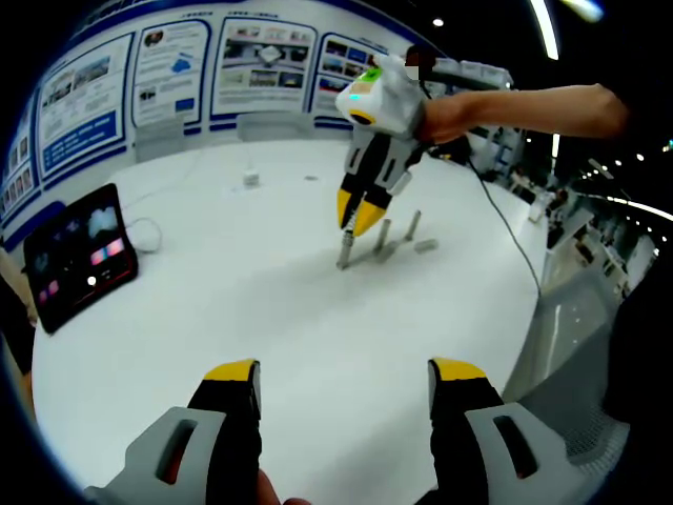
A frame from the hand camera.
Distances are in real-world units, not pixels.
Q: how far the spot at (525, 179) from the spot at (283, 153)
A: approximately 560.0 centimetres
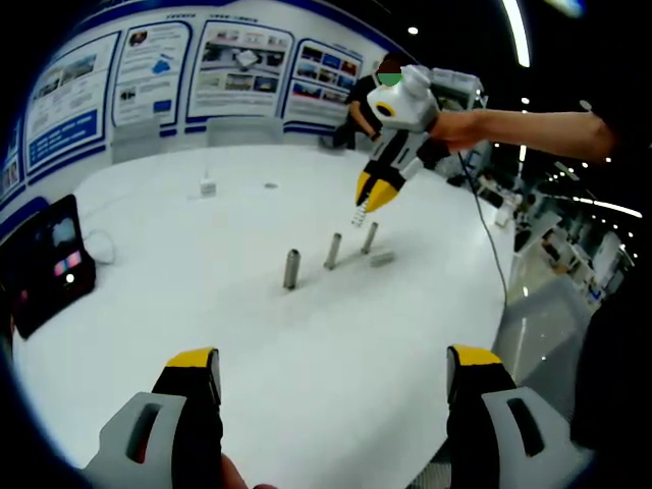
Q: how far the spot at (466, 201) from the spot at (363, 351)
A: approximately 121.0 centimetres
